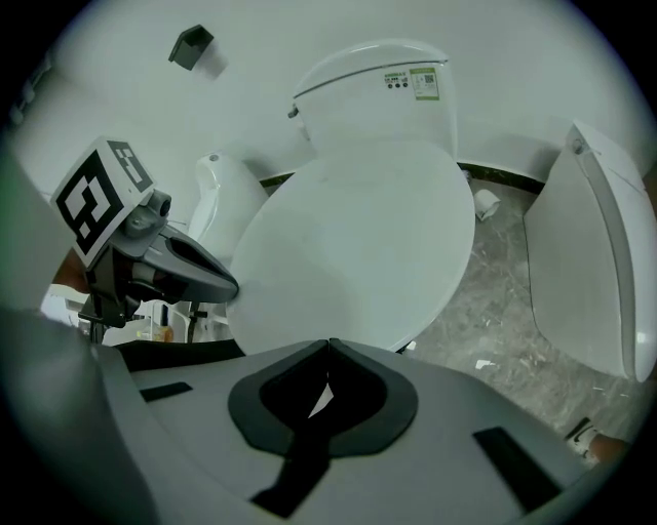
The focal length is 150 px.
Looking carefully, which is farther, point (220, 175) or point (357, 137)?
point (220, 175)

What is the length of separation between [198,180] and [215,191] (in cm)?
28.1

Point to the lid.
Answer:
(359, 246)

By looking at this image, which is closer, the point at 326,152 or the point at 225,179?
the point at 326,152

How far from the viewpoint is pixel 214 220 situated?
0.73m

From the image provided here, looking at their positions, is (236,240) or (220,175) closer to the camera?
(220,175)

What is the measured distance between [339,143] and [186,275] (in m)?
0.45

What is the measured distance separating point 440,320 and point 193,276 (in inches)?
28.41

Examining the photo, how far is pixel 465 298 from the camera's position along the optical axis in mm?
493

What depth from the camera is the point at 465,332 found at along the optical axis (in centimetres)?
46.0

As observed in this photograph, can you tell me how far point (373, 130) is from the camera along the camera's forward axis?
12.02 inches

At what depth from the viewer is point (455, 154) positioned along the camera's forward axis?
25.3 centimetres

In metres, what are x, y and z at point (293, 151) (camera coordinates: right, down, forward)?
(-0.221, -0.696, 0.826)

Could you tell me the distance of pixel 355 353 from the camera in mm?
83

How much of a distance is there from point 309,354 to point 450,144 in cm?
45.4

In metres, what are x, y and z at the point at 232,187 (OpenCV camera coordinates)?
(-0.550, -0.438, 0.754)

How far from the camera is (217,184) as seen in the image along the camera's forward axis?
690 millimetres

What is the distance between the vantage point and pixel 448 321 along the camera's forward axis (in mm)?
502
